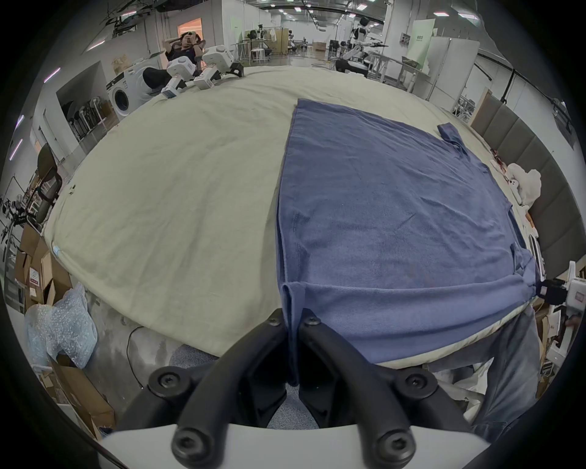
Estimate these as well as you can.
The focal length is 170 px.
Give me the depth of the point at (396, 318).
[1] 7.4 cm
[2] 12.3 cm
[2] 12.3 cm
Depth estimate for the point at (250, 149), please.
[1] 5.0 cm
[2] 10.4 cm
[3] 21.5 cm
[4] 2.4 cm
[3] 21.5 cm
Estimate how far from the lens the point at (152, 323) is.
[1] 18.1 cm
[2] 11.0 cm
[2] 11.0 cm
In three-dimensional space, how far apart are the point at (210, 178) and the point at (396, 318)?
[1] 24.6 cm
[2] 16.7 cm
[1] 24.6 cm
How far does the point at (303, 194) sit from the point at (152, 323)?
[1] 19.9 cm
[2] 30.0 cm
[1] 19.9 cm
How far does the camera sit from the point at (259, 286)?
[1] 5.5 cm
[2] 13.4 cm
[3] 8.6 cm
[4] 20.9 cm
[2] 13.4 cm
